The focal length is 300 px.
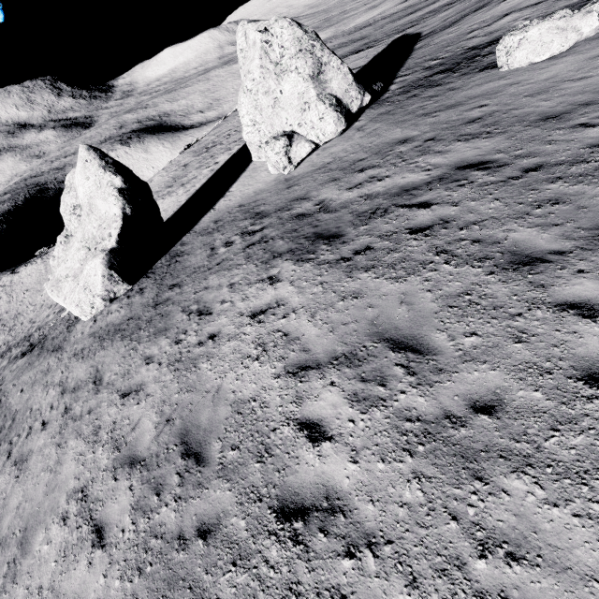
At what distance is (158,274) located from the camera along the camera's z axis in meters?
13.7

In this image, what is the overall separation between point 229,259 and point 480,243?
7661 millimetres

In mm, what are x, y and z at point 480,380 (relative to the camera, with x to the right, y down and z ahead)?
(2414, 1079, 3992)

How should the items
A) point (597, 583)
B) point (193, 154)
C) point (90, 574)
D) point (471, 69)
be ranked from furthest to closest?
1. point (193, 154)
2. point (471, 69)
3. point (90, 574)
4. point (597, 583)

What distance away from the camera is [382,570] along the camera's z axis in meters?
3.10

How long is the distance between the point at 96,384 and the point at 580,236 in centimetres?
1214

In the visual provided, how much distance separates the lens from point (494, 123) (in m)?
8.88

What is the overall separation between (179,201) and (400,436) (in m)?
26.1

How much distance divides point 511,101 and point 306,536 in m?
12.7

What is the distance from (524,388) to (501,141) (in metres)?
7.26

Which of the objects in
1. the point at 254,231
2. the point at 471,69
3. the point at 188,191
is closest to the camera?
the point at 254,231

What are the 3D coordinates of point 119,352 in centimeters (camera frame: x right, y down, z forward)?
(-587, 172, 976)

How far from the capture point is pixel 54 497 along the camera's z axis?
21.0ft

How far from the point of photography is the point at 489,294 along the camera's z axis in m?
4.84

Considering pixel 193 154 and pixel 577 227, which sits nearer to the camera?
pixel 577 227

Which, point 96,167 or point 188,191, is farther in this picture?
point 188,191

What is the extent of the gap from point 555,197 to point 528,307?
289 centimetres

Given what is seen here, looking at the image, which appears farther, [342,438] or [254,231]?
[254,231]

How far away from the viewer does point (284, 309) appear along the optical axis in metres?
6.70

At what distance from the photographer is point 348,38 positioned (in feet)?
201

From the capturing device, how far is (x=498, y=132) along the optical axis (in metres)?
8.39

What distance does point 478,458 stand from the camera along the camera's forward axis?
3.42 metres

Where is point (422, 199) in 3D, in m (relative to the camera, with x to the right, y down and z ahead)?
(3.07, -2.48, 7.46)
